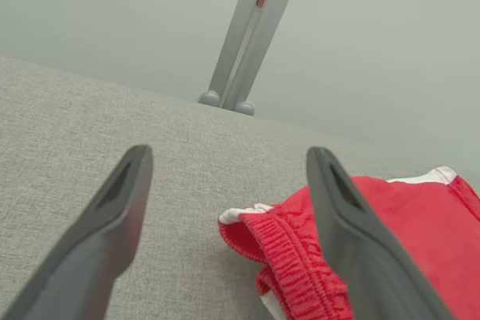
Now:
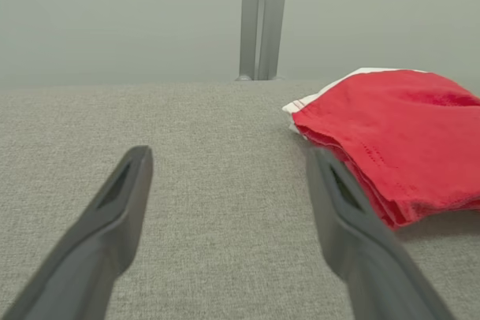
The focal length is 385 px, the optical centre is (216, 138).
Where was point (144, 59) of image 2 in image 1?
[112, 45]
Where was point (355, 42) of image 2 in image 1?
[331, 91]
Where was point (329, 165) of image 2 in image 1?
on the gripper
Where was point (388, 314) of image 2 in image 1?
on the gripper
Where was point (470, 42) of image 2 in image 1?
[435, 120]
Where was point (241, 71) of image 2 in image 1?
[212, 87]
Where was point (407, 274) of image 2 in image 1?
on the gripper
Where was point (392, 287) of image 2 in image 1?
on the gripper
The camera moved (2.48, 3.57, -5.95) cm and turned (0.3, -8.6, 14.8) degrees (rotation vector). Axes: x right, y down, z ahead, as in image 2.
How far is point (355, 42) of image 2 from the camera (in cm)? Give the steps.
Match in image 1: (331, 91)
Lens distortion: small
Without the rotation = (331, 91) rotated by (-0.3, 8.6, -14.8) degrees = (380, 53)
Disparity in x = 380 − 355 = 25 px
Pixels from centre = 380 − 216 = 164 px
Depth = (focal length × move right − pixels from centre × move ahead) / disparity = (385 × 2.48 − 164 × (-5.95)) / 25 = (954.8 − (-975.8)) / 25 = 1930.6 / 25 = 77.2 cm
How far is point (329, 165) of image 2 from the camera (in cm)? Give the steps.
Match in image 1: it moves with the camera, so can't triangulate
Depth by eye ≈ 10.3 cm
